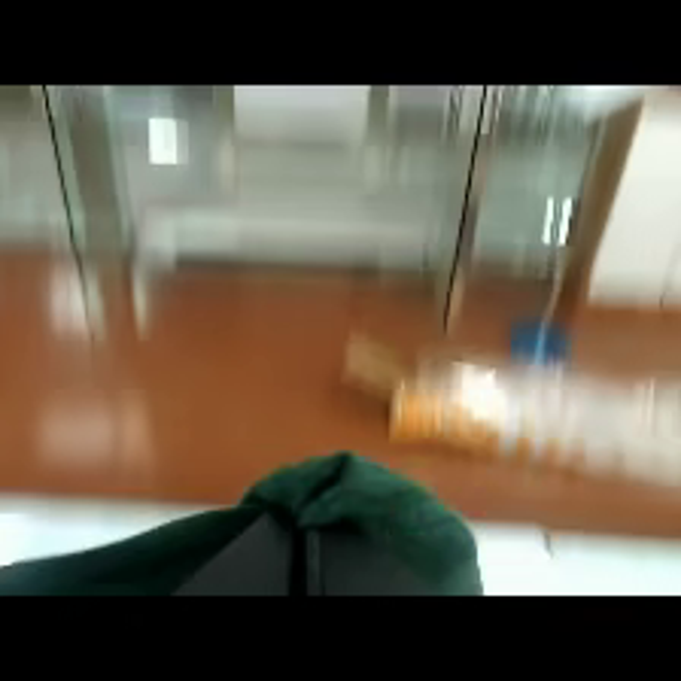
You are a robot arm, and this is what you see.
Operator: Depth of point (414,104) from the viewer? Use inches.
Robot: 52.2
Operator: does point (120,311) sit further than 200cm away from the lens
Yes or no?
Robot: no
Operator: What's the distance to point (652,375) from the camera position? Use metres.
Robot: 1.226
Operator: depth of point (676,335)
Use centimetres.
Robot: 132.8
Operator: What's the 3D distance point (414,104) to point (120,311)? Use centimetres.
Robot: 68.5
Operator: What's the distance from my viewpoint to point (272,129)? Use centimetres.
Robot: 137.4
